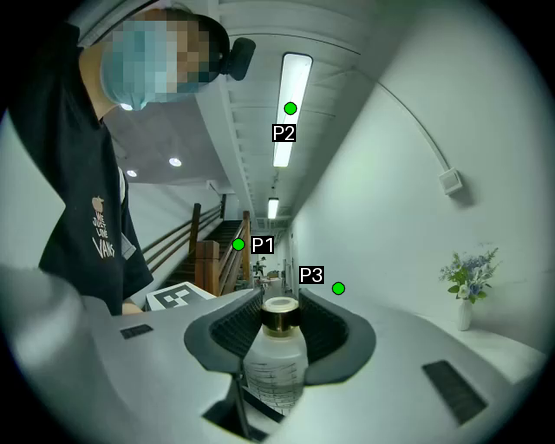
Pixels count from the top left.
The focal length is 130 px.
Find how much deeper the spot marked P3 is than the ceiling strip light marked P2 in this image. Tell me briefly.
That's about 0.42 m.
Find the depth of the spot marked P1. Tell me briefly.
The depth is 2.69 m.
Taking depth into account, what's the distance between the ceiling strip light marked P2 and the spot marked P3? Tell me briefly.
Best guess: 1.98 m.
